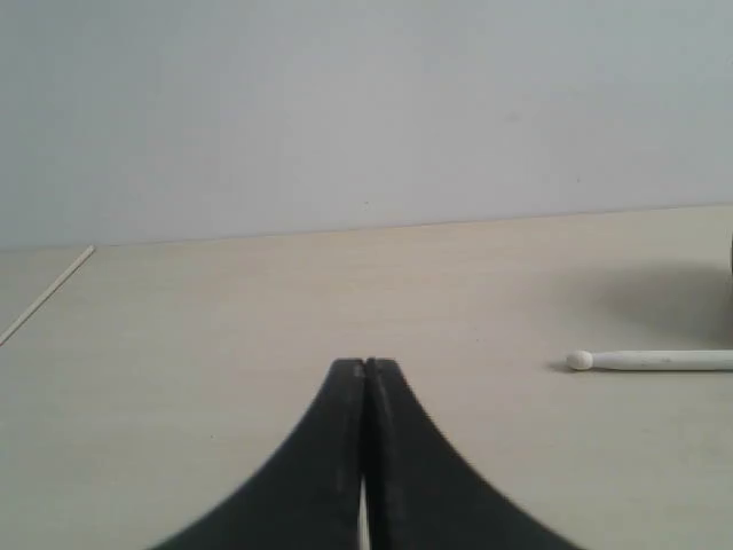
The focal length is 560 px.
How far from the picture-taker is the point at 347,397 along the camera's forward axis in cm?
9.7

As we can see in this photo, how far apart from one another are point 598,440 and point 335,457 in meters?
0.345

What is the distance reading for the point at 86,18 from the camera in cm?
61.4

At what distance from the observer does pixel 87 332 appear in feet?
1.793

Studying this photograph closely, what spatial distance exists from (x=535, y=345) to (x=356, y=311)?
0.545 ft

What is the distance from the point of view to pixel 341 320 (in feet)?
1.726

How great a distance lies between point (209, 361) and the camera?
0.487 metres

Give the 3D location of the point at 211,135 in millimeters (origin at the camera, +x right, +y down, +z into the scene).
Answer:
(-181, -135, 670)

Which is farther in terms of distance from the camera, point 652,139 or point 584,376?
point 652,139

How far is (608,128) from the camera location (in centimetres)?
64.6

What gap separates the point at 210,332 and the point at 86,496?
0.604 feet

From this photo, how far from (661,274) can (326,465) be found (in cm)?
55.6

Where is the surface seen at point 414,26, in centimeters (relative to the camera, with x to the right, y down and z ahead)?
(5.3, -23.7, 60.4)

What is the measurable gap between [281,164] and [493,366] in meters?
0.367

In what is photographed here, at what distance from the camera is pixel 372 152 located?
2.200 feet

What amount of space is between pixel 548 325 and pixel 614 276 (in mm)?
115

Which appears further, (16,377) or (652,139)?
(652,139)

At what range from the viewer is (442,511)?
6.6 centimetres

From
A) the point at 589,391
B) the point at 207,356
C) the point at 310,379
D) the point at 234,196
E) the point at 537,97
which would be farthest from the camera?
the point at 234,196

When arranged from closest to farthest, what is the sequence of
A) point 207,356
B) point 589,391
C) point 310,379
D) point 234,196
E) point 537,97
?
point 589,391 → point 310,379 → point 207,356 → point 537,97 → point 234,196

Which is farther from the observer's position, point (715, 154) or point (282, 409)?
point (715, 154)

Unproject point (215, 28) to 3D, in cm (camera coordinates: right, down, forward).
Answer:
(-16.0, -23.9, 61.3)

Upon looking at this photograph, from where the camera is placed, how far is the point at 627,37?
0.600 metres
